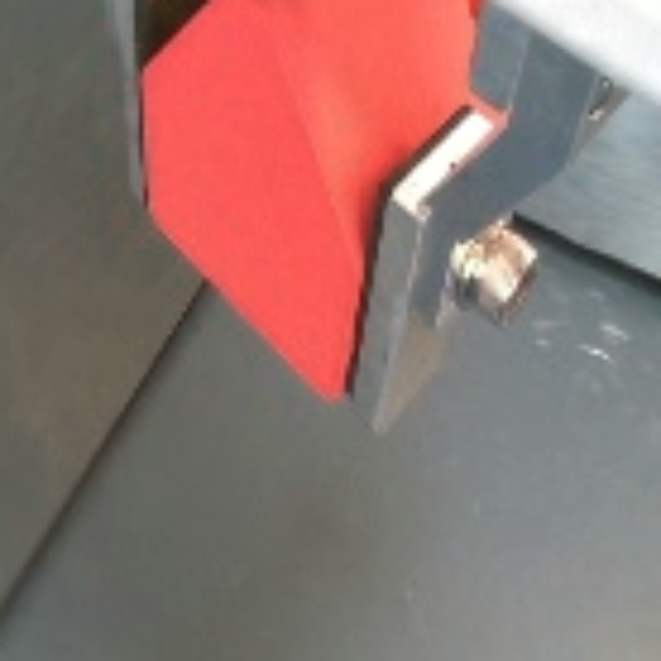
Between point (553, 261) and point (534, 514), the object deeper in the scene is point (553, 261).
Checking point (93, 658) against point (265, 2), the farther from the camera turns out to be point (93, 658).
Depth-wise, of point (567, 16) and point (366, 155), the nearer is point (567, 16).
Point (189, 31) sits 12.9 centimeters from the camera.
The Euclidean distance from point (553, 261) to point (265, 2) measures 30.5 centimeters.
